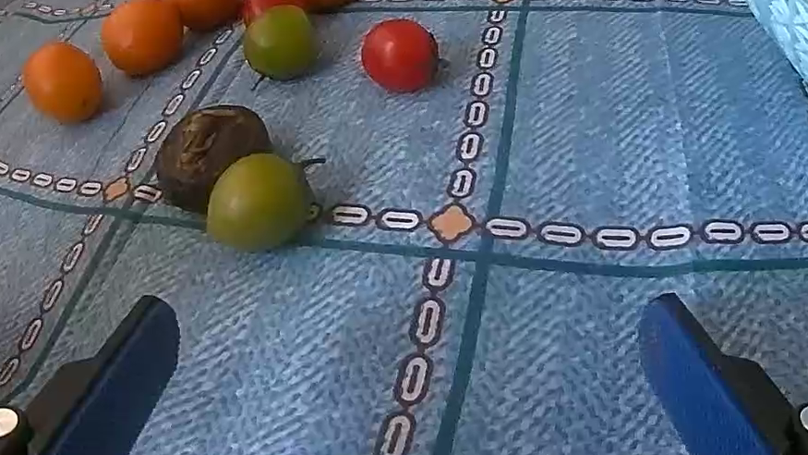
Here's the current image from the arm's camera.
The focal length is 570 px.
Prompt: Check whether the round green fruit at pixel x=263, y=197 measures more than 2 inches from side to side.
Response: Nope

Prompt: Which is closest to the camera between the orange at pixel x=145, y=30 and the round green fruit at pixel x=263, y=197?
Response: round green fruit

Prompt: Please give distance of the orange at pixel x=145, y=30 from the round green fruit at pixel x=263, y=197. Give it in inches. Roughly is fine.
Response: 5

